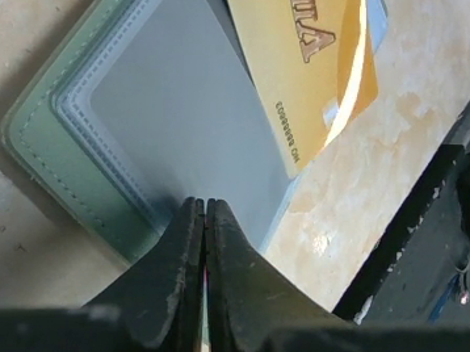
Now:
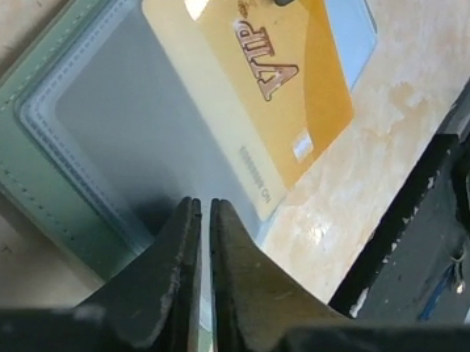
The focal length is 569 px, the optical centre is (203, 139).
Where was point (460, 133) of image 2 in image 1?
[465, 144]
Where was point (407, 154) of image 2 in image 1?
[413, 164]
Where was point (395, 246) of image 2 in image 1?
[400, 255]
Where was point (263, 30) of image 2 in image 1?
moved
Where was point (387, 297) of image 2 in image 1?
[392, 306]
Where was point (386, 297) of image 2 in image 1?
[391, 306]
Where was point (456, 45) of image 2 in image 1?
[463, 56]
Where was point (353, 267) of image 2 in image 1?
[358, 275]
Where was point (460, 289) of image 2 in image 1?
[464, 300]
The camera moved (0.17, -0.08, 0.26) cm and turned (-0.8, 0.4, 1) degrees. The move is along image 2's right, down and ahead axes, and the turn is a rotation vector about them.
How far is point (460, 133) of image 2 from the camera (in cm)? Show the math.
Match in image 1: (465, 144)
Lens distortion: small
Corrected for the turn = (465, 144) rotated by (0.8, -0.4, -1) degrees = (460, 132)
Parallax in y = 132 − 133 = -1 px, too small to triangulate
Depth ≈ 35.0 cm
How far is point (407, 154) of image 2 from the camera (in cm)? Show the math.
Match in image 1: (413, 164)
Lens distortion: small
Corrected for the turn = (413, 164) rotated by (0.8, -0.4, -1) degrees = (409, 152)
Parallax in x = 409 − 407 = 2 px, too small to triangulate
Depth ≈ 29.3 cm
